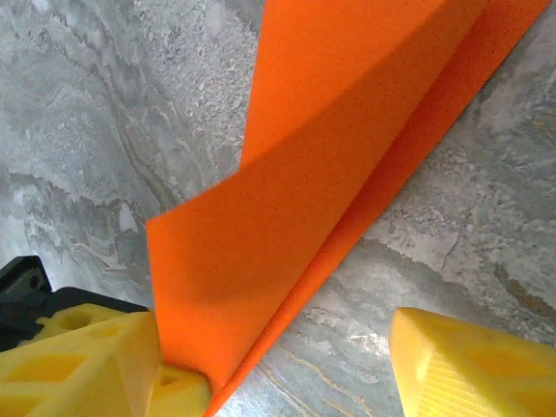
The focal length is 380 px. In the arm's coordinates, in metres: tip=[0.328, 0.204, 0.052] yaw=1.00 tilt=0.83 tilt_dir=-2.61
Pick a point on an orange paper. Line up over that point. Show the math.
Orange paper: at (418, 67)
Spot straight below the gripper: (352, 288)
Error right in the picture ~ 0.025 m
Error up in the picture ~ 0.063 m
Picture right, in the arm's axes = (cos(yaw), sin(yaw)) = (cos(1.00), sin(1.00)) = (0.540, 0.841)
Picture up, in the arm's axes = (-sin(yaw), cos(yaw)) = (-0.841, 0.540)
Move = error right * picture right + error up * picture up = 0.025 * (0.540, 0.841) + 0.063 * (-0.841, 0.540) = (-0.039, 0.055) m
New position = tip + move = (0.328, 0.204) + (-0.039, 0.055) = (0.289, 0.259) m
Distance to move = sqrt((-0.039)**2 + 0.055**2) = 0.067 m
Lined up to begin with (within 0.02 m)? 0.067 >= 0.02, so no
